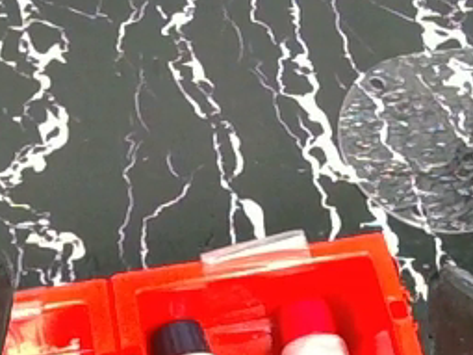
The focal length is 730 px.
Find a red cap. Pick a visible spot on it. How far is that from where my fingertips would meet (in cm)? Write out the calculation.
Where the fingertips would meet: at (214, 283), depth ≈ 14.9 cm
Red cap: at (305, 316), depth ≈ 34.1 cm
Ahead = object depth - fingertip depth = 34.1 - 14.9 = 19.2 cm
Right of the fingertips ≈ 4.0 cm
Down from the fingertips ≈ 4.1 cm
Straight-line distance = sqrt(ahead^2 + right^2 + down^2) = sqrt(19.2^2 + 4.0^2 + 4.1^2) = 20.0 cm
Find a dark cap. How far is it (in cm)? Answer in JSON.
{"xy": [180, 339], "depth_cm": 33.6}
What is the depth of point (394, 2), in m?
0.47
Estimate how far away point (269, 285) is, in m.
0.32
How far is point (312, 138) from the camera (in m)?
0.42
